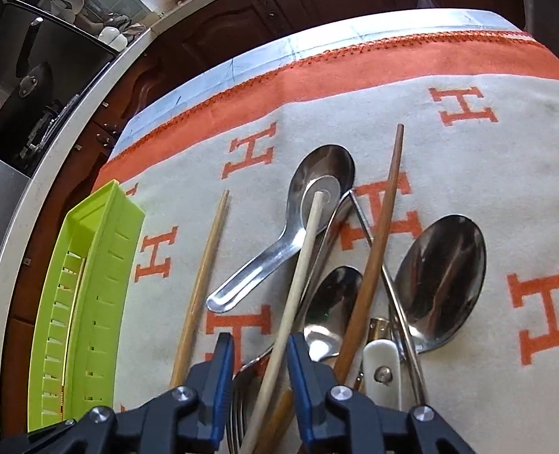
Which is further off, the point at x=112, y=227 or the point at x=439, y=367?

The point at x=112, y=227

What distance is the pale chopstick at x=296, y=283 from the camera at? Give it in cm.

13.3cm

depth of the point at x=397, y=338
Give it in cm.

10.6cm

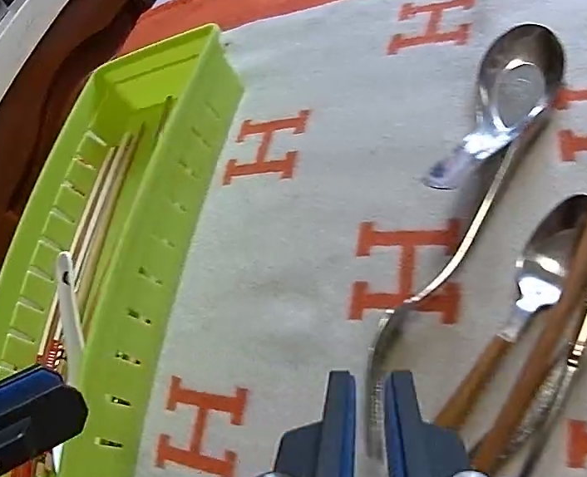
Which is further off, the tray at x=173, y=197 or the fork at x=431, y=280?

The tray

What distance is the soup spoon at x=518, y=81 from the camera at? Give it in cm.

21.1cm

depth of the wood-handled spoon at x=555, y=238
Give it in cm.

16.7cm

